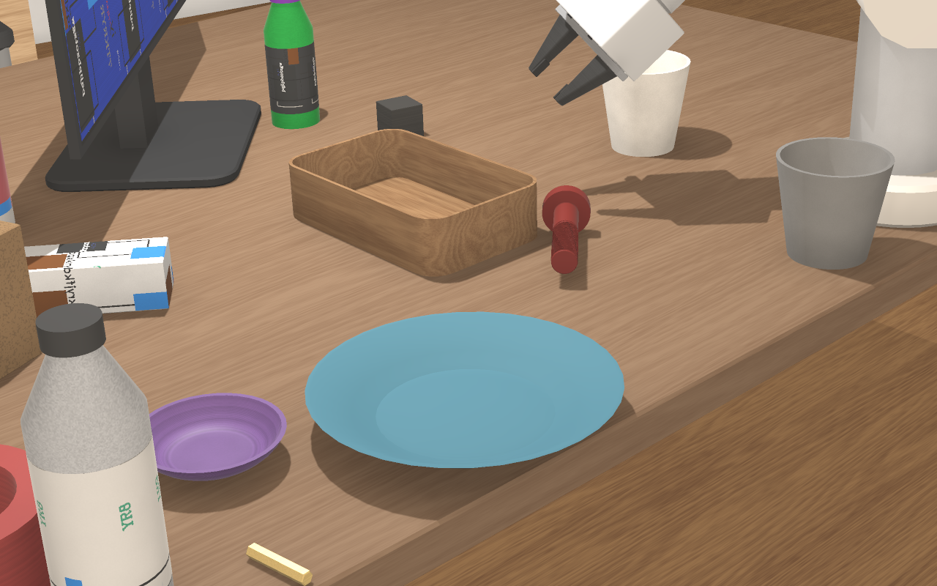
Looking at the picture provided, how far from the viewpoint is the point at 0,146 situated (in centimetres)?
117.4

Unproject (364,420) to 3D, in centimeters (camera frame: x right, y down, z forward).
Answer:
(-6.3, 7.7, 88.5)

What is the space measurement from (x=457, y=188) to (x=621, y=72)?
0.176 metres

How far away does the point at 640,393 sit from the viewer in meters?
0.918

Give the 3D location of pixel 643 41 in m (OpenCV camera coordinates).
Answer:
(0.137, -0.196, 1.133)

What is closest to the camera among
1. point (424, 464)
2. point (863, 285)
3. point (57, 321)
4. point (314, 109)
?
point (57, 321)

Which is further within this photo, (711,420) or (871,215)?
(711,420)

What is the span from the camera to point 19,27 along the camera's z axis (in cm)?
359.6

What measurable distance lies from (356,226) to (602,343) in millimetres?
249

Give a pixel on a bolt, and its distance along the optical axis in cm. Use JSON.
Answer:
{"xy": [566, 224], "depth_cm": 109.6}

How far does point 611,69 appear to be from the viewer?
1133 millimetres

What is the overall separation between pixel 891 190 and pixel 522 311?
32.0 cm

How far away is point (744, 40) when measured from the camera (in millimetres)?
1628

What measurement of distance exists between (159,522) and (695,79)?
0.942 m

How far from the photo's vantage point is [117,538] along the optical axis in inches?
27.18

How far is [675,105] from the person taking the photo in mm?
1286

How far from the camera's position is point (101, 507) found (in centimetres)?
68.1

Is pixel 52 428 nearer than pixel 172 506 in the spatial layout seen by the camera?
Yes

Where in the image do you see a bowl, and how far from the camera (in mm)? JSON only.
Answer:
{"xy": [214, 435], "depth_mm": 880}
